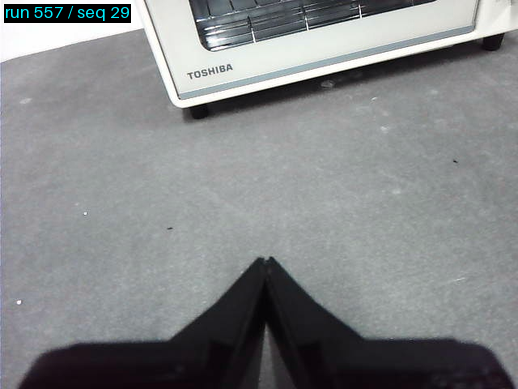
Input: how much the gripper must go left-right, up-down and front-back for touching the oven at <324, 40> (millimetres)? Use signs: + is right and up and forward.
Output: (54, 85, 269)
